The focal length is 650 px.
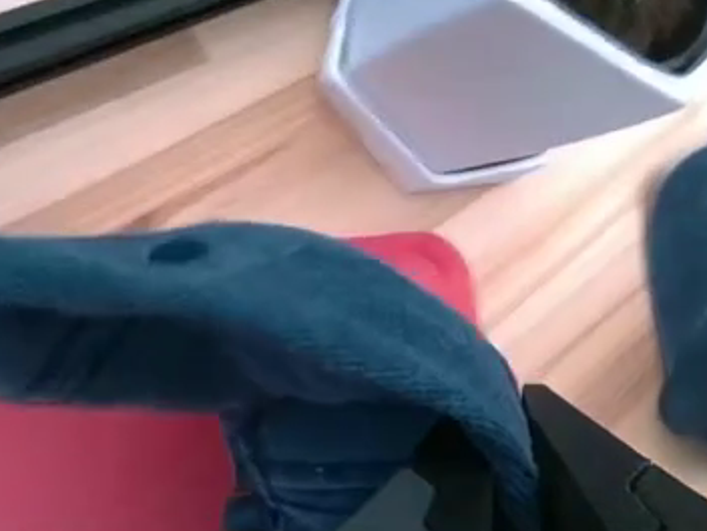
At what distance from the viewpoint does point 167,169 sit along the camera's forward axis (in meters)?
0.28

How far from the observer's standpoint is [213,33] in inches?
12.00

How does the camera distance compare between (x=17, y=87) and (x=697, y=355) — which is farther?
(x=697, y=355)

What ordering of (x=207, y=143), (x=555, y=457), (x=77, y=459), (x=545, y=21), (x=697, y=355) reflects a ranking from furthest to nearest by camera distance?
(x=697, y=355) > (x=207, y=143) > (x=77, y=459) > (x=545, y=21) > (x=555, y=457)

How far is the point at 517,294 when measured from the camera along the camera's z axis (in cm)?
33.1

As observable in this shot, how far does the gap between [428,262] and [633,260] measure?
176 mm

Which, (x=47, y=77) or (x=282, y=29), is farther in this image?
(x=282, y=29)

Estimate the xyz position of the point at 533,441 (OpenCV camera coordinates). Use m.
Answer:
(0.024, 0.023, 0.083)

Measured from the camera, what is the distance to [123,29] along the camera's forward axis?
27.8 cm

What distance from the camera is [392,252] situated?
24.4 cm

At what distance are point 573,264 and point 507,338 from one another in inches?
2.45

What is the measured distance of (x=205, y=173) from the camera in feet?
0.95

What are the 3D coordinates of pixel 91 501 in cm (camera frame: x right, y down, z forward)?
(-9.6, 8.8, 25.1)

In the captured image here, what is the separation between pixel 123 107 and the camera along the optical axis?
0.935 ft

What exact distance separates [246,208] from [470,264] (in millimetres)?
113

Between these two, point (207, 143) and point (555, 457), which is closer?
point (555, 457)

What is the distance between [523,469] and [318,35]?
0.922 feet

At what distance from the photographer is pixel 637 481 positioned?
2.57 inches

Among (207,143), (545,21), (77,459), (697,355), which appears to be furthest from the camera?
(697,355)

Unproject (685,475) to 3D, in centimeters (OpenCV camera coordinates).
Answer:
(19.1, 12.1, 34.4)

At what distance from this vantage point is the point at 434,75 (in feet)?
0.81

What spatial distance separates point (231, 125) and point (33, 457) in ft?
0.50

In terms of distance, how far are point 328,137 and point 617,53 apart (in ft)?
0.49
